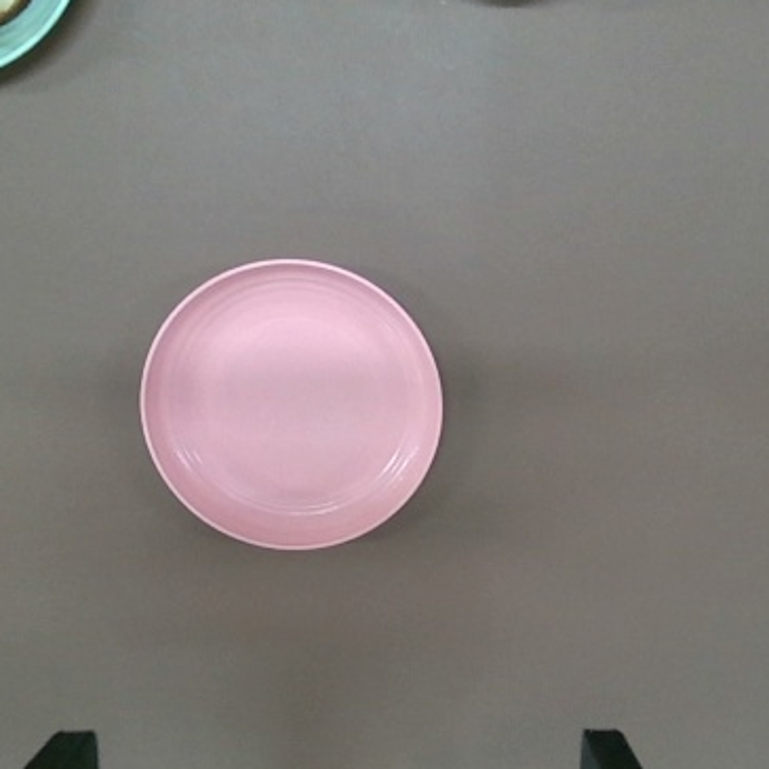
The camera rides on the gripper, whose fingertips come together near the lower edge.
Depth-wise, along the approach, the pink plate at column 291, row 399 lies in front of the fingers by 405 millimetres.
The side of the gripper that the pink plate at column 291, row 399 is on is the left.
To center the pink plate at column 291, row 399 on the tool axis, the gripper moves 61 millimetres to the left and 54 millimetres up.
